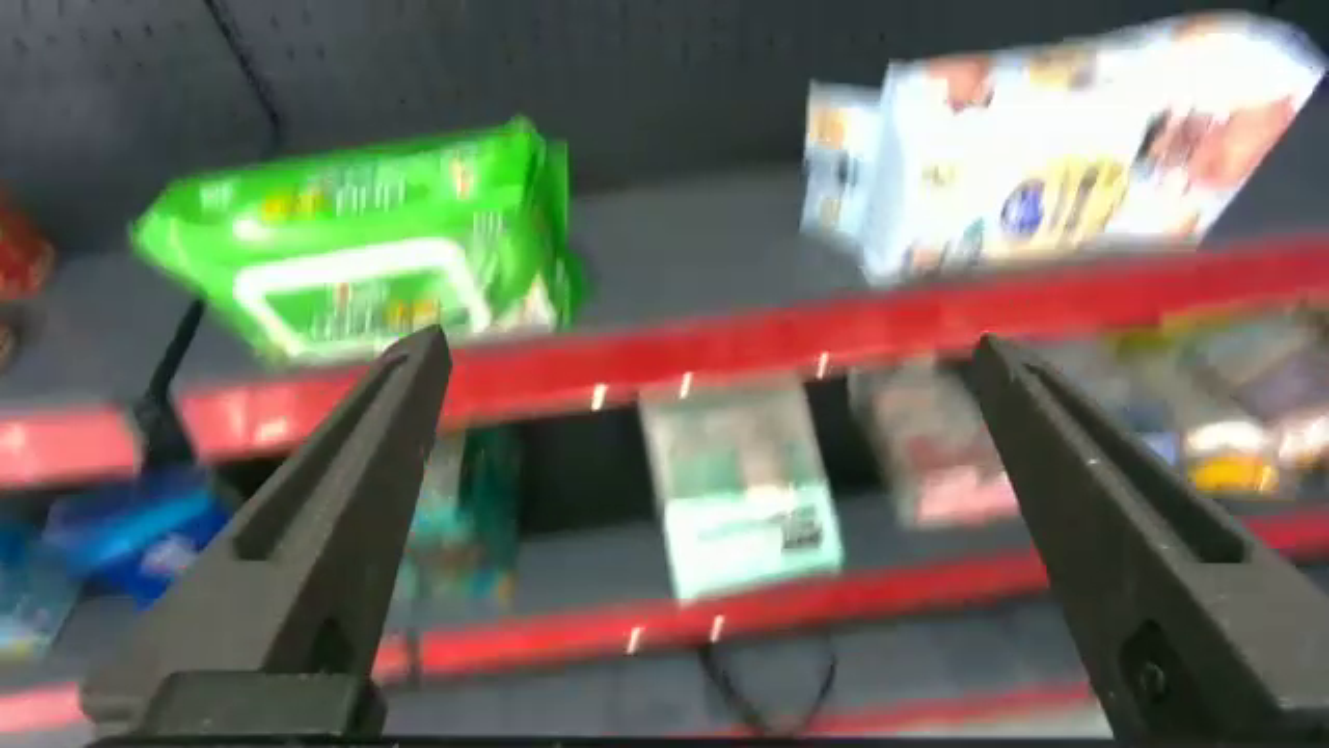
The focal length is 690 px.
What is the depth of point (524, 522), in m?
0.755
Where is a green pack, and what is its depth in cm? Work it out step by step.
Location: (358, 246)
Edges: (177, 277), (565, 219)
Size in pixels = √((565 − 177)² + (277 − 219)²) = 392 px
True size ≈ 19.3 cm
Depth = focal length × true size ÷ size in pixels = 690 × 19.3 ÷ 392 = 34.0 cm
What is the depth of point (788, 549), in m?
0.685
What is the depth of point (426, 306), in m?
0.358
